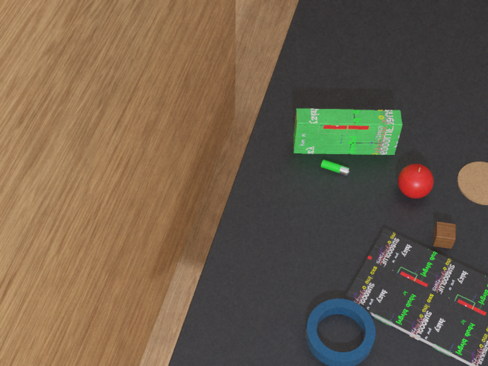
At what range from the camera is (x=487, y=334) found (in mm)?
1213

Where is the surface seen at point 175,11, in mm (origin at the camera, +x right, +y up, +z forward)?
(-140, 351, 1595)

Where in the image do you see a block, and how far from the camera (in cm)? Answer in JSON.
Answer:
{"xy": [444, 235], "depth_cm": 129.8}

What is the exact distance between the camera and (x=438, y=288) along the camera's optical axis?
1.259m

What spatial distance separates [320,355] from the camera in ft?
3.883

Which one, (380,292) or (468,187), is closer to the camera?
(380,292)

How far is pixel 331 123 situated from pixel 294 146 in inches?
3.44

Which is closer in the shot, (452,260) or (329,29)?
(452,260)

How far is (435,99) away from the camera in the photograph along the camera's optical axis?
4.982 feet

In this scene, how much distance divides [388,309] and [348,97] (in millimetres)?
466

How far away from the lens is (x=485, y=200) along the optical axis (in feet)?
4.505

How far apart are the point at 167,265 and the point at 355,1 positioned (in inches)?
33.08

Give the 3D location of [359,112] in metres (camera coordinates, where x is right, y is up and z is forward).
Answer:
(0.205, 0.125, 1.382)

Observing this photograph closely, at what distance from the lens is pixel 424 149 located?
1.445 metres

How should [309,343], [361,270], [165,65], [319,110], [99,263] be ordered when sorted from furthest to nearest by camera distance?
[165,65], [99,263], [319,110], [361,270], [309,343]

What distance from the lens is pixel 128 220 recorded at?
5.273ft

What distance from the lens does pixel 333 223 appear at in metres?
1.346

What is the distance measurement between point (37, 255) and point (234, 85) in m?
1.306
